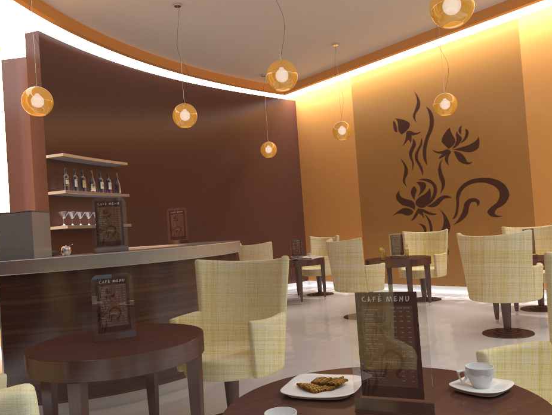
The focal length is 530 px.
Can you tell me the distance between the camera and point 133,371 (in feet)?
7.52

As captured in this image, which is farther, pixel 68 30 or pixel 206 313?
pixel 68 30

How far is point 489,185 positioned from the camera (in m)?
7.81

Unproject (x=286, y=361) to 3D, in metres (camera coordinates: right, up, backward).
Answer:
(0.10, -1.38, -4.72)

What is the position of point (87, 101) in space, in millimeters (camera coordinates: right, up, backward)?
(-2571, 1443, -7227)

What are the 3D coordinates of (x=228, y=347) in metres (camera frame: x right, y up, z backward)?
(-0.30, -0.88, -3.31)

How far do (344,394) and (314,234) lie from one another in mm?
9135

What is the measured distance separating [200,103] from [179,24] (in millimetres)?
2245

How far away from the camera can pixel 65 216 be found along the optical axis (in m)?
6.42

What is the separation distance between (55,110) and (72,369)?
513 cm

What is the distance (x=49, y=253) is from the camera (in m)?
3.93

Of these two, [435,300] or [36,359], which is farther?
[435,300]

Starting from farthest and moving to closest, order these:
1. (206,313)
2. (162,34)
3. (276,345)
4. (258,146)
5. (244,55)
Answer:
(258,146), (244,55), (162,34), (206,313), (276,345)

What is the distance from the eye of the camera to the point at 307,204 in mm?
10762

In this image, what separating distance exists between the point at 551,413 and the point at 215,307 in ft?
8.25

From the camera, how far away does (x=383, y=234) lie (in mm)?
9307

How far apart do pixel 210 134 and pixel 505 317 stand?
5903 millimetres

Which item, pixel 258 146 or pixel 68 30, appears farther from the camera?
pixel 258 146

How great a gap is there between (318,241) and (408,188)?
1866 millimetres

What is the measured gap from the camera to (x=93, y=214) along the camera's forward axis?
396 centimetres

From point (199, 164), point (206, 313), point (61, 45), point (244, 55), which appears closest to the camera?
point (206, 313)

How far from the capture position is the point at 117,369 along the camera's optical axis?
227 centimetres

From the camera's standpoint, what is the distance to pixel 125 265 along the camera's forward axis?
3.80m
